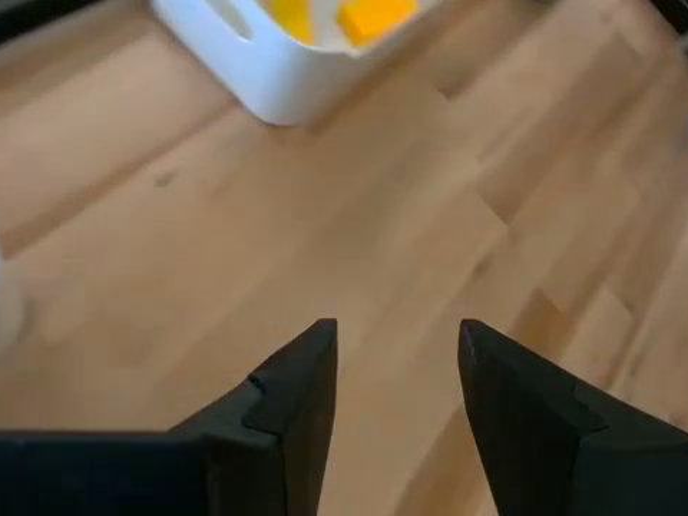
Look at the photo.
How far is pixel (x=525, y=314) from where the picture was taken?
approx. 31.5 centimetres
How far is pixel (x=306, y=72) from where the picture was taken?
approx. 23.8 centimetres
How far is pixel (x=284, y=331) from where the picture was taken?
approx. 25.7 centimetres
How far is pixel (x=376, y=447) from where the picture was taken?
approx. 25.4 centimetres
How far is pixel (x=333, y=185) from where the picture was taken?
approx. 29.4 centimetres
